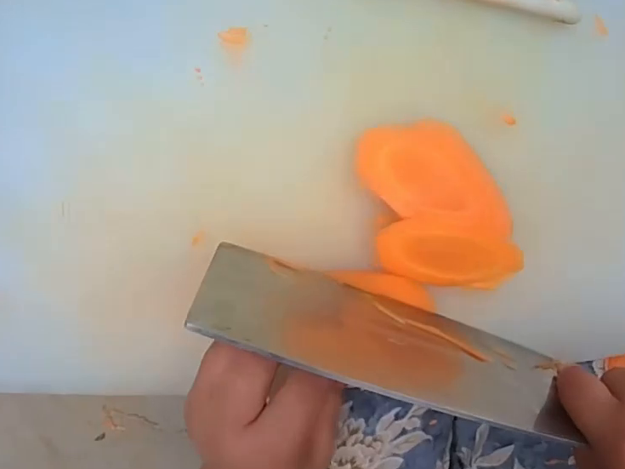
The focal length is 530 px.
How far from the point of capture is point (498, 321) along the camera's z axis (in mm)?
306

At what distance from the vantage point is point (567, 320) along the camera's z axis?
0.31 meters

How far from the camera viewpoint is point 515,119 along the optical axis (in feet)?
0.95

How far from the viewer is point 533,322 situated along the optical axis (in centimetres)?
30.6

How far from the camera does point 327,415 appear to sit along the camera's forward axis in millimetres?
254

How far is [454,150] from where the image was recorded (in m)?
0.28

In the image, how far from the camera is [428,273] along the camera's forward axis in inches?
11.10

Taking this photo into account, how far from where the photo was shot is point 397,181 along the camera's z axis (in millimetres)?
270

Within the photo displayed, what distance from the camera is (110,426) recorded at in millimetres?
723
